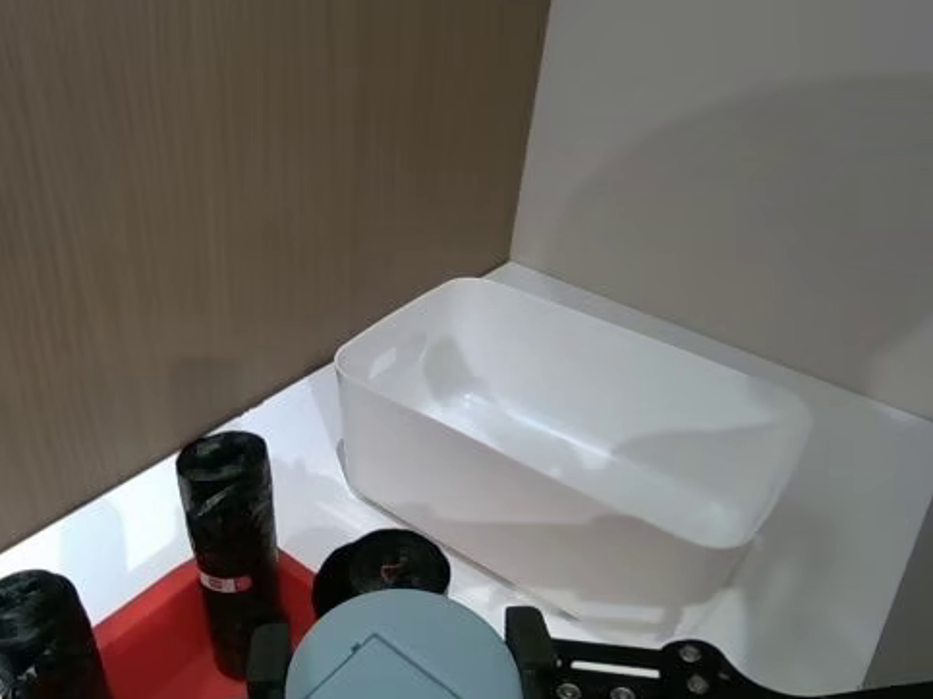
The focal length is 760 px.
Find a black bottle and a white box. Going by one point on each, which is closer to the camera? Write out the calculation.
Black bottle: at (221, 466), depth ≈ 37.7 cm
White box: at (599, 464), depth ≈ 63.7 cm
Depths: 37.7 < 63.7
Closer to the camera: black bottle
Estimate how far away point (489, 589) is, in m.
0.527
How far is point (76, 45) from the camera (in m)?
0.431
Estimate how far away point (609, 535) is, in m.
0.442
